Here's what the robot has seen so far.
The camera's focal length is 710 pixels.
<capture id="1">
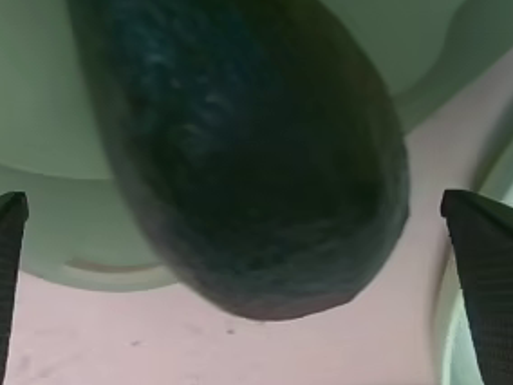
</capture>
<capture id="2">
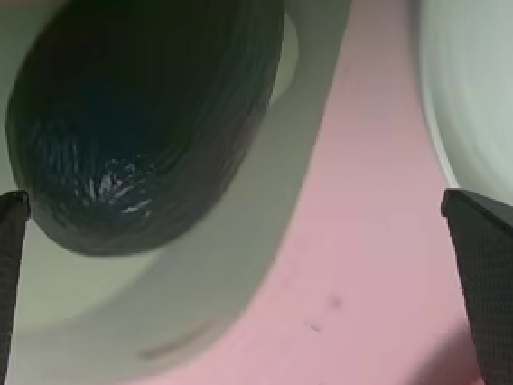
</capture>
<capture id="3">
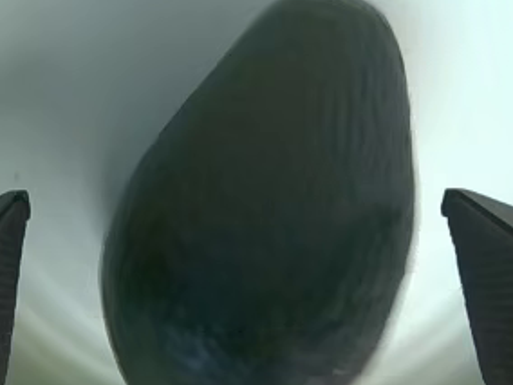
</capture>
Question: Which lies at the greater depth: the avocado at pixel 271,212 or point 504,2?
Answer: Point 504,2.

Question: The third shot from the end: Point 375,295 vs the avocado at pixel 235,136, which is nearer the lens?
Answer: The avocado at pixel 235,136.

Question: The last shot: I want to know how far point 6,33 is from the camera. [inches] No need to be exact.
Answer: Roughly 6 inches.

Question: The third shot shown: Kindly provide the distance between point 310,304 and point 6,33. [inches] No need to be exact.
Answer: Roughly 4 inches.

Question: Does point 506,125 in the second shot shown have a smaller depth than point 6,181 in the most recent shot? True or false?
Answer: False.

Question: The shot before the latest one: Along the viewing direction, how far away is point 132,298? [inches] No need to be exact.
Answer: Roughly 8 inches.

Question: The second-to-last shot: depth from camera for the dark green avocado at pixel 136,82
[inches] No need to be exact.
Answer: Roughly 6 inches.

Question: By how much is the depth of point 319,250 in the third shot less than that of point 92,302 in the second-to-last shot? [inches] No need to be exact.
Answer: 4 inches.

